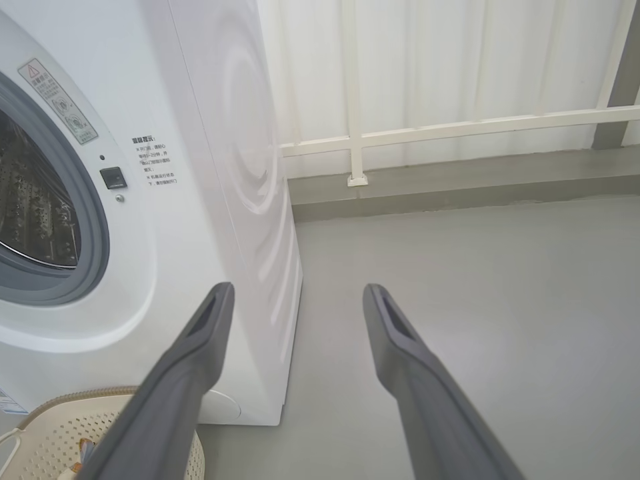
From where this photo was taken, how far away is the spot at pixel <414, 213>? Give it in mm. No need to be exact. Don't use digits.
One thousand ninety-one millimetres

Distance between the spot at pixel <309, 40> and the spot at pixel <169, 217> please
Give it in mm. No need to be exact. Don't use digits.
Eight hundred ninety-two millimetres

Give the depth of the spot at pixel <169, 217> relative to the camera. Give it in mm. No need to be exact. Don't use digits.
Three hundred twelve millimetres

depth of the spot at pixel <309, 40>
Give it in mm. No need to be exact. Don't use digits.
Nine hundred eighty-two millimetres

As seen in the photo, which lies farther from the camera: the spot at pixel <607, 287> or the spot at pixel <439, 23>?
The spot at pixel <439, 23>

What's the z-distance of the spot at pixel <63, 65> from the camera? Give it in mm. No need to be exact. Don't use digits.
Two hundred forty-two millimetres

Estimate how far from the lens the spot at pixel <412, 178> is. Give it in mm. No need to be exact. Don't use digits.
One thousand one hundred sixty-three millimetres

